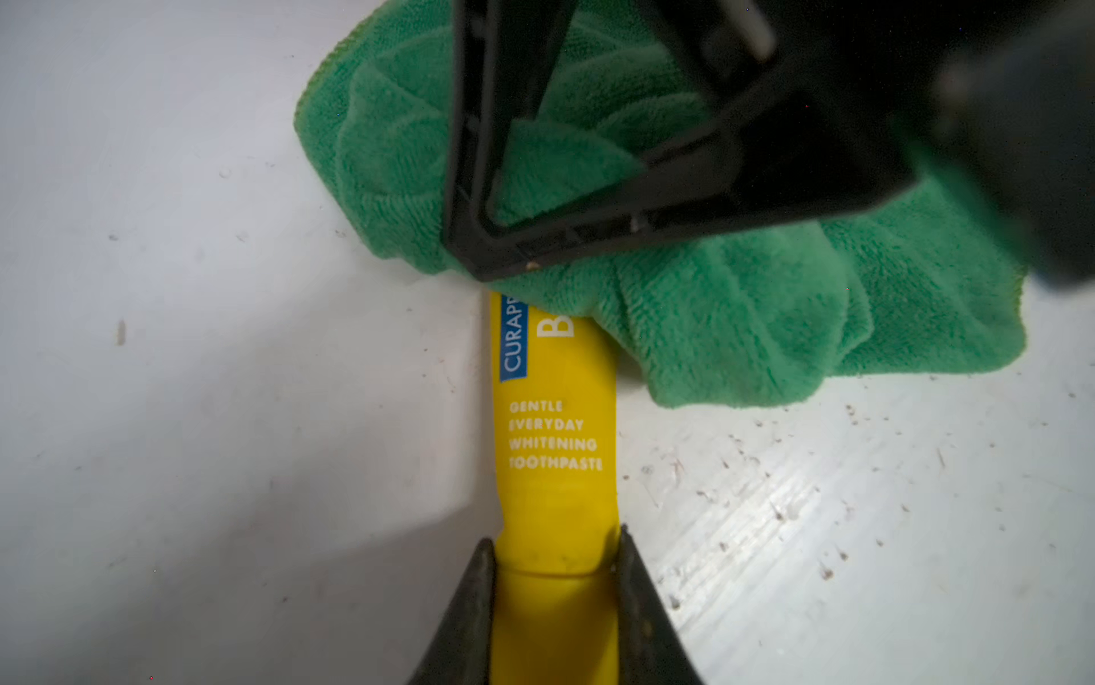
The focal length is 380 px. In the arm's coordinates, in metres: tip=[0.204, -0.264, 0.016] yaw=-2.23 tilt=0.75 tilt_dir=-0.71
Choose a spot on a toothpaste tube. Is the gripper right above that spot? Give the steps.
Toothpaste tube: pixel (557, 427)
Where the gripper would land: (545, 554)
Gap right in the picture ≈ 0.002 m
Gap up in the picture ≈ 0.028 m
Picture right, in the arm's axes = (cos(yaw), sin(yaw)) = (cos(-2.23), sin(-2.23)) = (-0.612, -0.790)
Picture up, in the arm's axes = (-sin(yaw), cos(yaw)) = (0.790, -0.612)
Move = gap right × picture right + gap up × picture up = 0.002 × (-0.612, -0.790) + 0.028 × (0.790, -0.612) = (0.021, -0.019) m
New position = tip + move = (0.204, -0.264) + (0.021, -0.019) = (0.225, -0.283) m
Distance to move = √(0.021² + (-0.019)²) = 0.028 m
Lined up (within 0.02 m)? 0.028 ≥ 0.02, so no
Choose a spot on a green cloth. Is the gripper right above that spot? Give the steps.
Green cloth: pixel (741, 315)
Where the gripper would land: (545, 554)
Gap right in the picture ≈ 0.038 m
Gap up in the picture ≈ 0.047 m
Picture right, in the arm's axes = (cos(yaw), sin(yaw)) = (cos(-2.23), sin(-2.23)) = (-0.612, -0.790)
Picture up, in the arm's axes = (-sin(yaw), cos(yaw)) = (0.790, -0.612)
Move = gap right × picture right + gap up × picture up = 0.038 × (-0.612, -0.790) + 0.047 × (0.790, -0.612) = (0.014, -0.059) m
New position = tip + move = (0.204, -0.264) + (0.014, -0.059) = (0.218, -0.323) m
Distance to move = √(0.014² + (-0.059)²) = 0.061 m
Lined up (within 0.02 m)? 0.061 ≥ 0.02, so no
